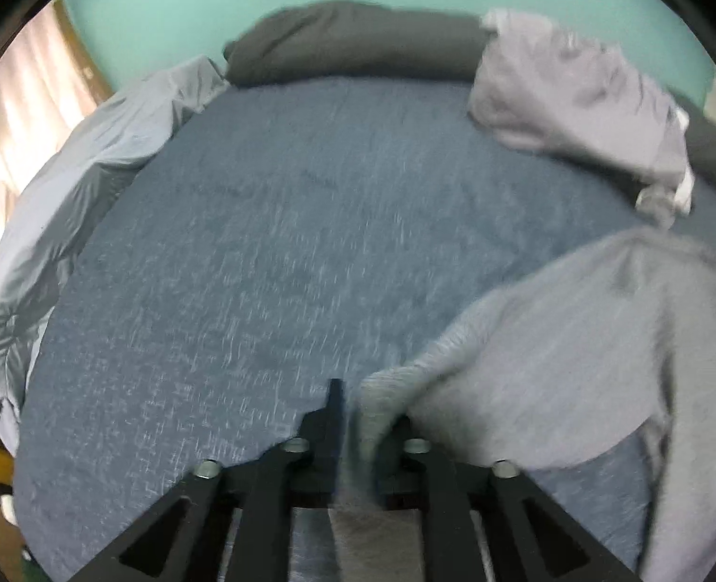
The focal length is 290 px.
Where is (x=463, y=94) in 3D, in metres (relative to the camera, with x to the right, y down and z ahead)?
(0.233, -0.440, 0.509)

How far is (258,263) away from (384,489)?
0.262 m

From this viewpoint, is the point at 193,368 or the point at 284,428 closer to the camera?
the point at 284,428

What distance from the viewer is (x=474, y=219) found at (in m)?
0.297

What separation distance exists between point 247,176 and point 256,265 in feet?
0.609

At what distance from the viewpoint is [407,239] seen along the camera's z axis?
287mm

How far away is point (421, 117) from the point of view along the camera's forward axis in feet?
1.462

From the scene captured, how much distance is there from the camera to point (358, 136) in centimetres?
41.8

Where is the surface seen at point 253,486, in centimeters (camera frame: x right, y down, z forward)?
(-2.6, 4.8, 5.7)

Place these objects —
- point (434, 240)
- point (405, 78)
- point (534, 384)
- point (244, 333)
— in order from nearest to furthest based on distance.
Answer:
point (534, 384) → point (244, 333) → point (434, 240) → point (405, 78)

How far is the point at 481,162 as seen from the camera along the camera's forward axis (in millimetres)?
361

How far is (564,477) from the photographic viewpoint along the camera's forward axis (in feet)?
0.494

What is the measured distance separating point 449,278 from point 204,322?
0.235 metres

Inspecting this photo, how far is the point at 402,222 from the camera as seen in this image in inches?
11.84

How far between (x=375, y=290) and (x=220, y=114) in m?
0.647

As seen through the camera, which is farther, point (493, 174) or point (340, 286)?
point (493, 174)

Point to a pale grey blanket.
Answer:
[70, 187]

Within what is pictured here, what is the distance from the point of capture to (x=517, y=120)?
361 mm
